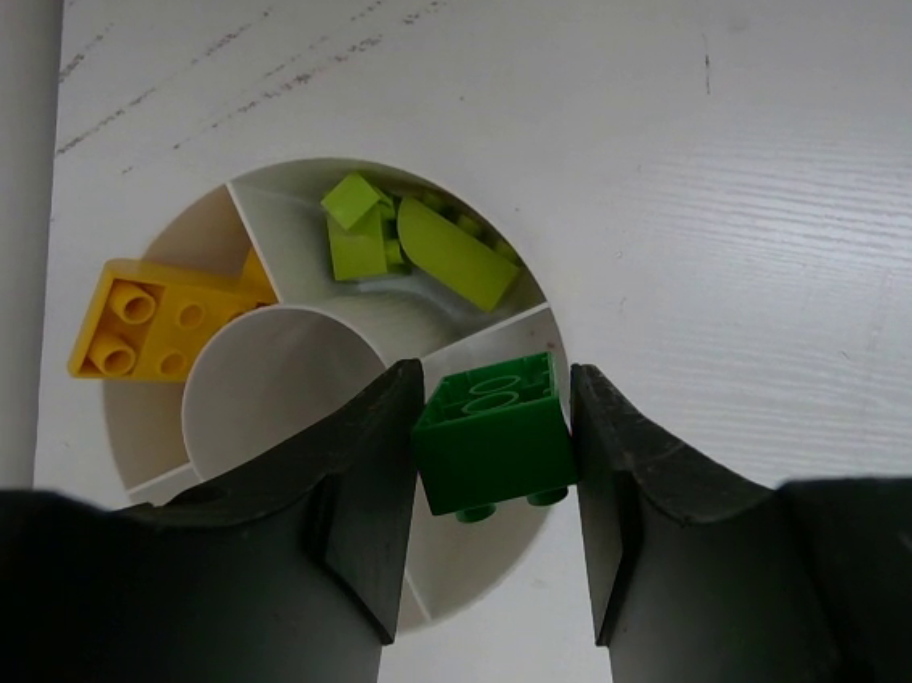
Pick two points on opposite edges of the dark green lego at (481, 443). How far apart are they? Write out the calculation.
Real size ≈ 3.0 cm
Edge pixels: (414, 459), (565, 424)
Size in pixels = √((565 - 414)² + (459 - 424)²) = 155 px
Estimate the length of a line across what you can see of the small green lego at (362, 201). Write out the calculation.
Real size ≈ 1.7 cm
Edge pixels: (339, 225), (376, 189)
Size in pixels = √((376 - 339)² + (225 - 189)²) = 52 px
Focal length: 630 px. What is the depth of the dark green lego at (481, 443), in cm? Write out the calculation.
Depth = focal length · real size / size in pixels = 630 · 3.0 / 155 = 12.2 cm
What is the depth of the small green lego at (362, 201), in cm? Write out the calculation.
Depth = focal length · real size / size in pixels = 630 · 1.7 / 52 = 20.6 cm
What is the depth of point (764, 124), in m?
0.262
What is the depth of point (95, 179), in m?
0.290
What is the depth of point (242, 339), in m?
0.174
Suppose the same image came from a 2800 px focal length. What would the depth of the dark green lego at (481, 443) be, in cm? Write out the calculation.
Depth = focal length · real size / size in pixels = 2800 · 3.0 / 155 = 54.2 cm
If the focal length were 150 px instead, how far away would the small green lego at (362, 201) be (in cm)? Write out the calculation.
Depth = focal length · real size / size in pixels = 150 · 1.7 / 52 = 4.9 cm
